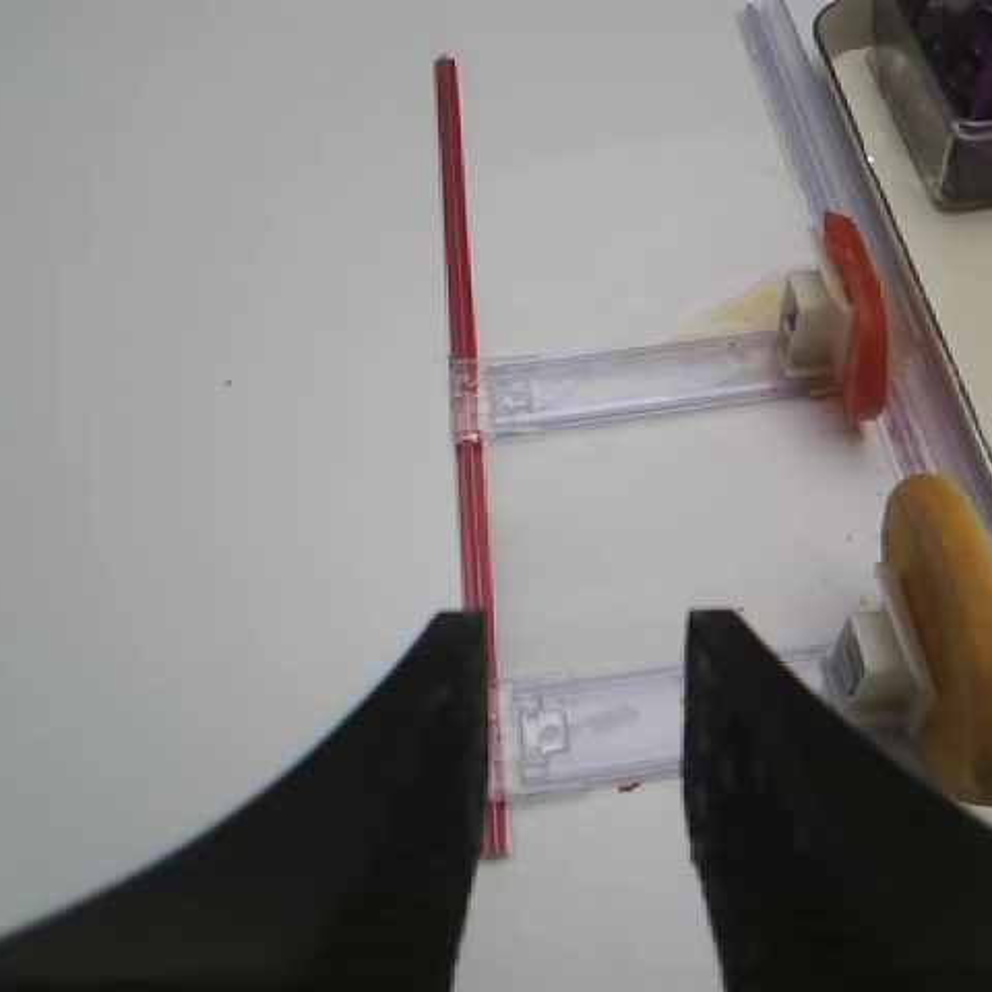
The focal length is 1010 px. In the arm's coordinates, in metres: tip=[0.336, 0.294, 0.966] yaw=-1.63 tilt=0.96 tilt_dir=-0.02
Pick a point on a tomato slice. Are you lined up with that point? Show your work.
Tomato slice: pixel (864, 377)
Where the gripper would land, going straight down: (624, 941)
Gap right in the picture ≈ 0.089 m
Gap up in the picture ≈ 0.169 m
Picture right, in the arm's axes = (cos(yaw), sin(yaw)) = (cos(-1.63), sin(-1.63)) = (-0.059, -0.998)
Picture up, in the arm's axes = (-sin(yaw), cos(yaw)) = (0.998, -0.059)
Move = gap right × picture right + gap up × picture up = 0.089 × (-0.059, -0.998) + 0.169 × (0.998, -0.059) = (0.163, -0.099) m
New position = tip + move = (0.336, 0.294) + (0.163, -0.099) = (0.499, 0.195) m
Distance to move = √(0.163² + (-0.099)²) = 0.191 m
Lined up (within 0.02 m)? 0.191 ≥ 0.02, so no
